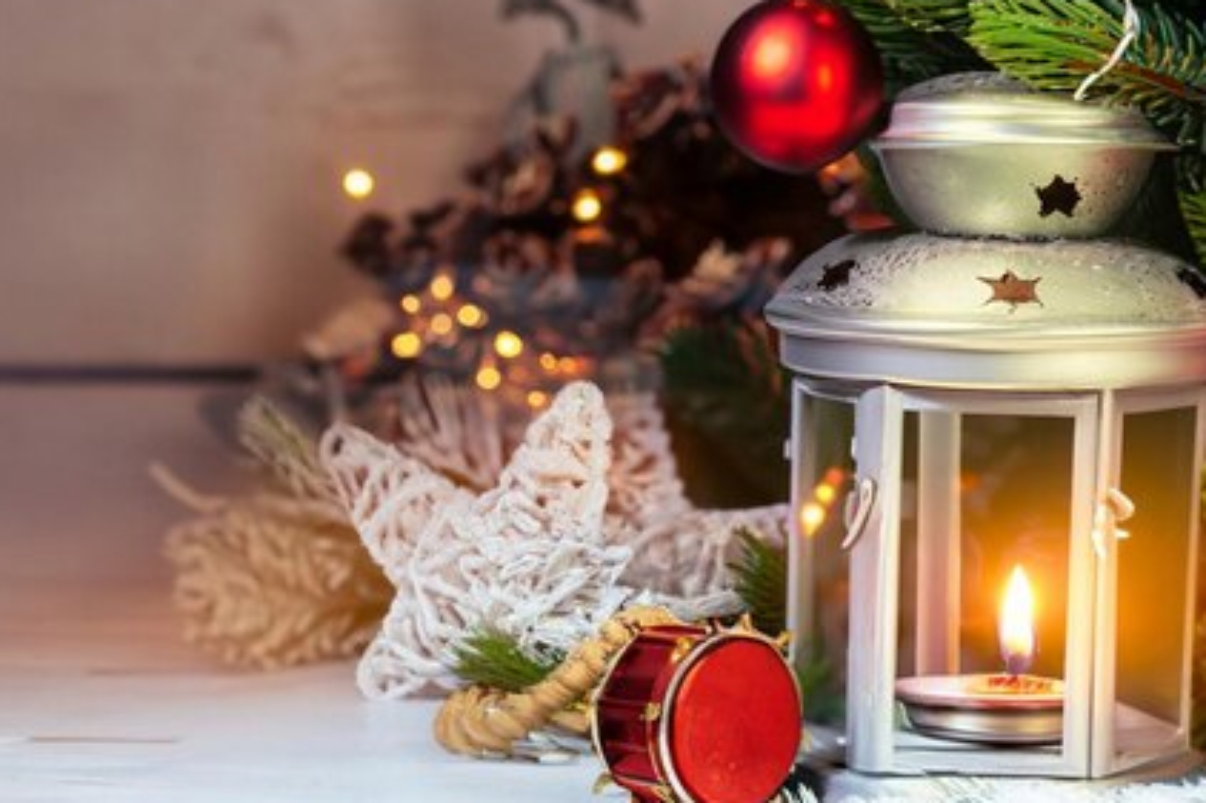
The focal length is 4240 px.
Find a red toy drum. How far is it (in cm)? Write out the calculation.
Position in the image: (698, 721)
Opposite edges: (592, 712), (798, 727)
Apparent size = sqrt((798 - 592)^2 + (727 - 712)^2) = 207 px
Physical size ≈ 6.2 cm
Depth = focal length * physical size / apparent size = 4240 * 6.2 / 207 = 127.0 cm
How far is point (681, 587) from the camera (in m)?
1.441
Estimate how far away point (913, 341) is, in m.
1.263
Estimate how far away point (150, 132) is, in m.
1.885
